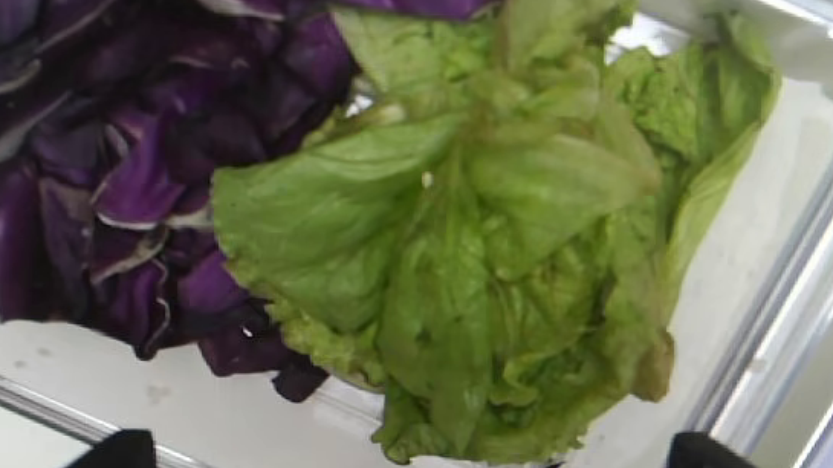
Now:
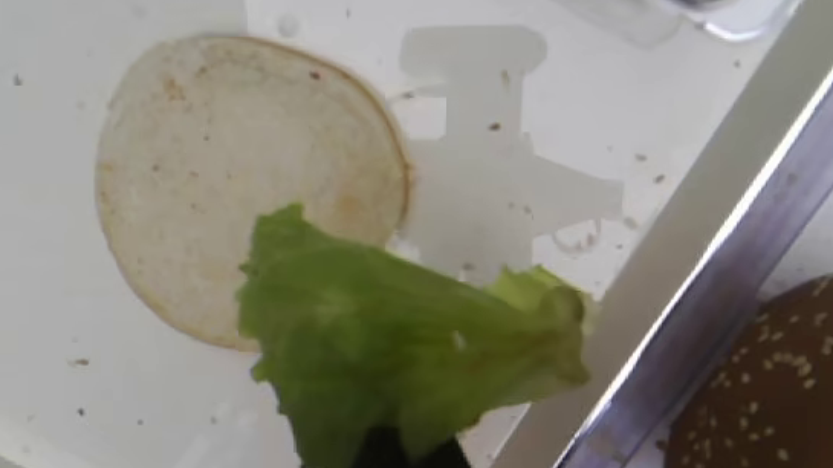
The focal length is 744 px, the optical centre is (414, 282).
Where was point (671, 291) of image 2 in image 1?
out of view
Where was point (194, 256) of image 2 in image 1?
out of view
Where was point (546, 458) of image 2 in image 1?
out of view
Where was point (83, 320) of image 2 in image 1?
out of view
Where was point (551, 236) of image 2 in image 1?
out of view
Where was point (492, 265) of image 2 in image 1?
out of view
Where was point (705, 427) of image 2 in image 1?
out of view
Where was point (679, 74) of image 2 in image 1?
out of view
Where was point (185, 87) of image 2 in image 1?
out of view
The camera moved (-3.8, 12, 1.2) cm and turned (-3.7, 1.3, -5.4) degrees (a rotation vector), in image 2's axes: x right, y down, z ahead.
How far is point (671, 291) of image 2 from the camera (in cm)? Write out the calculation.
In image 1: out of view, so can't triangulate
Depth by eye ≈ 21.0 cm
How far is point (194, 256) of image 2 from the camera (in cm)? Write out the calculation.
In image 1: out of view, so can't triangulate
Depth by eye ≈ 21.7 cm
